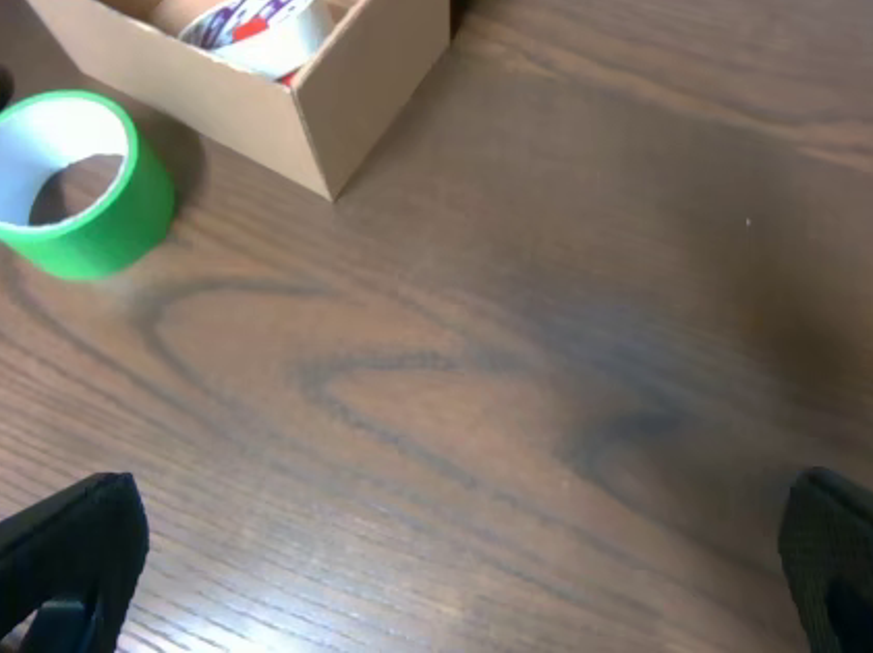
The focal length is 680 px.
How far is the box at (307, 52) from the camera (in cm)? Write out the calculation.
True span ≈ 22.0 cm
Opposite edges: (67, 52), (440, 52)
Apparent span = 440 - 67 = 373 px
Distance = focal length × true span / apparent span = 680 × 22.0 / 373 = 40.1 cm
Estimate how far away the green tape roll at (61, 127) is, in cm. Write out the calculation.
True span ≈ 10.0 cm
Opposite edges: (9, 108), (120, 270)
Apparent span = √((120 - 9)² + (270 - 108)²) = 196 px
Distance = focal length × true span / apparent span = 680 × 10.0 / 196 = 34.7 cm
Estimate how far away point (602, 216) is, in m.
0.38
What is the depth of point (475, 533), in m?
0.31
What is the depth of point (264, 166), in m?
0.39
